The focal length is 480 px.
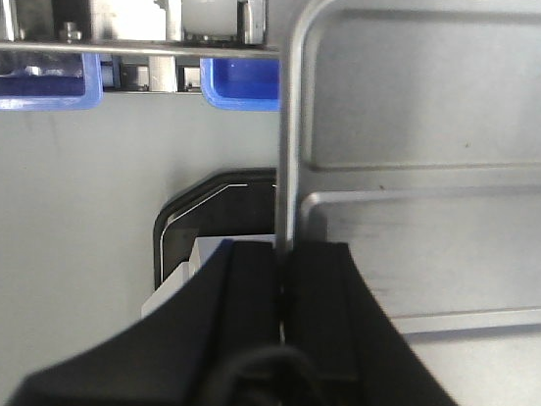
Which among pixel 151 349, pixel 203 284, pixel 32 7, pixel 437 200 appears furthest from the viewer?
pixel 32 7

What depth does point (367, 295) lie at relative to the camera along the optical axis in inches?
3.82

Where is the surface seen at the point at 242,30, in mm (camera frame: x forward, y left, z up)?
(218, 13, 79)

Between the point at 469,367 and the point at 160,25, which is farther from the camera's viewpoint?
the point at 160,25

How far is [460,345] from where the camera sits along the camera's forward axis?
0.531 ft

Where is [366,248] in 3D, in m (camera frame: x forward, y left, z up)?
(0.140, -0.027, -0.013)

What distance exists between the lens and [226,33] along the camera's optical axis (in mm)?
219

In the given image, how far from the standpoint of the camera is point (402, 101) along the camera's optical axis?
0.126 meters

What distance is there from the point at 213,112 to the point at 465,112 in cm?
82.6

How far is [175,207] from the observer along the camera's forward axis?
0.808 meters

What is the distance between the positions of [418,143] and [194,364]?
0.291ft

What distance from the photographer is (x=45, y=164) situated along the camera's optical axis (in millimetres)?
938

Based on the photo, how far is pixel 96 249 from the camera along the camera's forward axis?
909 mm

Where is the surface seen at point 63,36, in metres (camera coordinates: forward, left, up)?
(0.215, 0.093, 0.075)

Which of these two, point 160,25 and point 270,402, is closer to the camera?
point 270,402

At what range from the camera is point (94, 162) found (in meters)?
0.922

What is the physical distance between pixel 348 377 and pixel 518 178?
9.7 cm

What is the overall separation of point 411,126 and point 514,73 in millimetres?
31

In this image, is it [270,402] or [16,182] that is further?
[16,182]

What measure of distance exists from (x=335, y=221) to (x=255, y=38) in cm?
12.3

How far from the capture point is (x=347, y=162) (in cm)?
12.8

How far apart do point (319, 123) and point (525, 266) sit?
0.279 feet

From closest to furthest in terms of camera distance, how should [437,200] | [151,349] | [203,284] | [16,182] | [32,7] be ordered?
1. [151,349]
2. [203,284]
3. [437,200]
4. [32,7]
5. [16,182]
